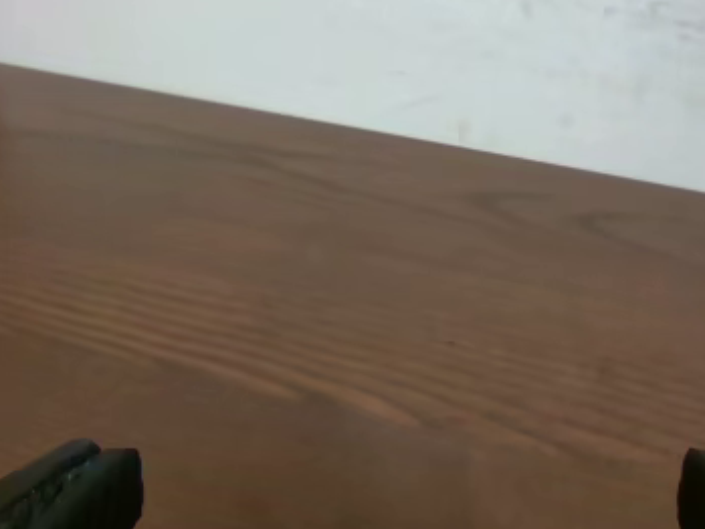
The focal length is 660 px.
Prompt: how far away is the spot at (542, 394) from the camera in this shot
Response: 34.2 cm

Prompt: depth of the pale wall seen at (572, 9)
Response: 52.3 cm

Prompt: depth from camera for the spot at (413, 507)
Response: 28.3 cm

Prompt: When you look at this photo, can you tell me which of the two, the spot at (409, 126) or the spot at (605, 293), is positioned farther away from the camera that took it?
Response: The spot at (409, 126)

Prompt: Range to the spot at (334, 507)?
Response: 28.1 cm

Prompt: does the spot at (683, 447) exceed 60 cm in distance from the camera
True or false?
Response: False

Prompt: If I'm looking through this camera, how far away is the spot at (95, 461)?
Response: 9.4 cm

